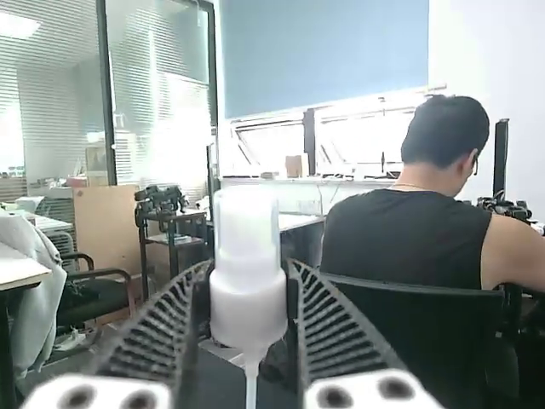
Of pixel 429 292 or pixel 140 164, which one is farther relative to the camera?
pixel 140 164

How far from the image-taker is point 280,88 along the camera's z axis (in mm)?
2755

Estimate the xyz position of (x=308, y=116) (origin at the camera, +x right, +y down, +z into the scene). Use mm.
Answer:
(287, -580, 2659)

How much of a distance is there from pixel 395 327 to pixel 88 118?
2.538 m

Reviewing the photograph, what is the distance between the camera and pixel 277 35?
107.19 inches

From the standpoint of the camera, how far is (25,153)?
2402 mm

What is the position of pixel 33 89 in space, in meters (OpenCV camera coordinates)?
(-1.445, -0.691, 2.405)

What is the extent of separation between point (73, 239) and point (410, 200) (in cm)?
207.0

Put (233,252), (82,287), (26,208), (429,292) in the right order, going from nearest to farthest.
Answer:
(233,252), (429,292), (82,287), (26,208)

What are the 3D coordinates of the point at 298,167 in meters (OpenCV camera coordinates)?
(0.221, -0.232, 2.696)

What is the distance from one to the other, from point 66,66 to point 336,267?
2430 millimetres

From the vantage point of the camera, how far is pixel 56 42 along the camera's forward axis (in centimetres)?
246.3

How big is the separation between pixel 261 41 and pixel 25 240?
202.9 cm

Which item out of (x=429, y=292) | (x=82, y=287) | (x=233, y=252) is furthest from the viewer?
(x=82, y=287)

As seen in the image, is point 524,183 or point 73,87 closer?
point 524,183

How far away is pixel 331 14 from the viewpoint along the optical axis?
2421mm

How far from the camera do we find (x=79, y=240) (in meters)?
2.269

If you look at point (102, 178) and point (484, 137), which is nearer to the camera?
point (484, 137)

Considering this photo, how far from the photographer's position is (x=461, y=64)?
196.0cm

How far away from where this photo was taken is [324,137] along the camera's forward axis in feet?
8.594

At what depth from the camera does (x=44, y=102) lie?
2.453 metres

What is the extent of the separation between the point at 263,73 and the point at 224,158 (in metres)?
0.753

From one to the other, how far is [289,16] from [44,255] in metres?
2.085
